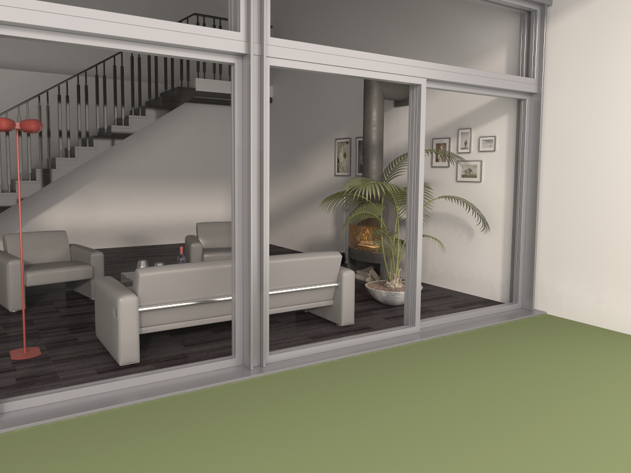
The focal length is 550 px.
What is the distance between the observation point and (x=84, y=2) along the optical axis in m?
10.2

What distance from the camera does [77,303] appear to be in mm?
5775

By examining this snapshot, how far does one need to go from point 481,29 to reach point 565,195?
212cm

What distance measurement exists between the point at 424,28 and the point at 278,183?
429 centimetres

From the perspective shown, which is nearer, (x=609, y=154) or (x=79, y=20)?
(x=79, y=20)

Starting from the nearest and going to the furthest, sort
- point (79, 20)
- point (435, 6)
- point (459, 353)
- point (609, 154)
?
point (79, 20) < point (459, 353) < point (609, 154) < point (435, 6)

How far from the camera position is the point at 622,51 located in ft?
15.8

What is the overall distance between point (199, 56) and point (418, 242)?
2.37 m

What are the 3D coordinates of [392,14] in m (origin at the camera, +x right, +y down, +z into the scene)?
(1.04, -2.70, 7.34)

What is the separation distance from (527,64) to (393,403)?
3816 mm

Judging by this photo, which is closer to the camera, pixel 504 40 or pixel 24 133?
pixel 504 40

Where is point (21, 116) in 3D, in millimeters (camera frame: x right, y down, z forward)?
(-4805, -1622, 8917)

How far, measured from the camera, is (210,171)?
10.8 m

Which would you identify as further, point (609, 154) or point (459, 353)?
point (609, 154)

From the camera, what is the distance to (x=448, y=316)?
5.13m

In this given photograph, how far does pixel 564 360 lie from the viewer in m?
4.18

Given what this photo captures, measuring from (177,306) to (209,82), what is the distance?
6.28 m

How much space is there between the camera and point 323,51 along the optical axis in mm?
4048

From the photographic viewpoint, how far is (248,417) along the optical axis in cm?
317

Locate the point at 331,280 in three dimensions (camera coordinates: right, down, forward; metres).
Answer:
(0.14, 0.59, 4.92)

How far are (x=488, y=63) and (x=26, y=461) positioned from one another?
18.2 ft

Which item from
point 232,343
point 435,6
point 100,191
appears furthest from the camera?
point 100,191

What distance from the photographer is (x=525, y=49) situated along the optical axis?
5483mm
